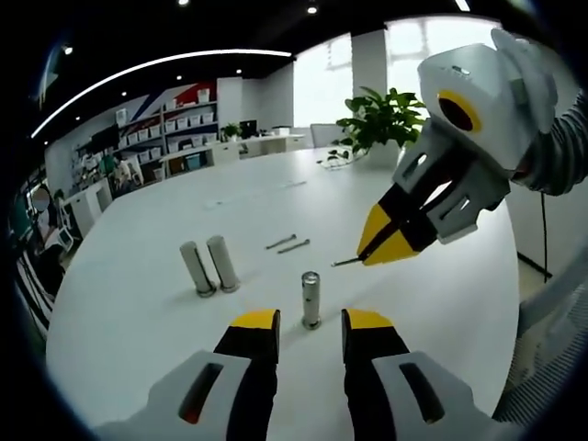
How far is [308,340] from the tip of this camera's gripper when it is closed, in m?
0.057

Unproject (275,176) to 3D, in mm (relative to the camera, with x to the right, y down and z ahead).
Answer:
(-103, -160, 623)

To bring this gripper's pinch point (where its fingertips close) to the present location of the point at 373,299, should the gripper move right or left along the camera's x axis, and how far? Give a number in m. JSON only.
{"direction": "right", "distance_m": 0.068}

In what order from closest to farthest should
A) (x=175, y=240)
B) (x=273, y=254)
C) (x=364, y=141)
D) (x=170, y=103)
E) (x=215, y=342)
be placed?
(x=215, y=342), (x=273, y=254), (x=175, y=240), (x=364, y=141), (x=170, y=103)

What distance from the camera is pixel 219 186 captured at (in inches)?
22.51

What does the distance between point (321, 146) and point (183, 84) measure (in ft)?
16.278

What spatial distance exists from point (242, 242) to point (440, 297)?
11.32 inches

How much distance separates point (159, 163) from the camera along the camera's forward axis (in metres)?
3.587

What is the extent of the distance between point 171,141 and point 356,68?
14.167 ft

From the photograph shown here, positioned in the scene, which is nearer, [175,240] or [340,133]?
[175,240]

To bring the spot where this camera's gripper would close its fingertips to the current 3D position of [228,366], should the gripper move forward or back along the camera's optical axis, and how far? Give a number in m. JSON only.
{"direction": "back", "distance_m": 0.066}

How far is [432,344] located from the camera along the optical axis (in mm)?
130

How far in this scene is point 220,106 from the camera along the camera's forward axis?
4.060 m

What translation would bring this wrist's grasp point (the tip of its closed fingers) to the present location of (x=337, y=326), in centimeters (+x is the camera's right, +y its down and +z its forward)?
(2.6, 3.6, 4.8)

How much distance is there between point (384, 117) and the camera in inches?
24.56

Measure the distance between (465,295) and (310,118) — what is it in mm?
4139

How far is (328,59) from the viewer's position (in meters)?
2.665

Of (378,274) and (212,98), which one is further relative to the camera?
(212,98)

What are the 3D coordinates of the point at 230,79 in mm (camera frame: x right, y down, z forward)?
(-2071, -3971, 3891)

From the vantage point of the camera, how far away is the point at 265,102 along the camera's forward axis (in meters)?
4.667

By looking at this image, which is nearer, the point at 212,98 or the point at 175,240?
the point at 175,240

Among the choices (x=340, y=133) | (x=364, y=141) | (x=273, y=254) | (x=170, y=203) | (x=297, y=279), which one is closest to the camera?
(x=297, y=279)

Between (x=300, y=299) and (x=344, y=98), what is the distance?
11.525ft

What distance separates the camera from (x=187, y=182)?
2.163 ft

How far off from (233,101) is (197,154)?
71.24 inches

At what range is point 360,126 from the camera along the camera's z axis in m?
0.681

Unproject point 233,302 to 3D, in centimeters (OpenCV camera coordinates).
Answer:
(-7.8, 8.3, 18.9)
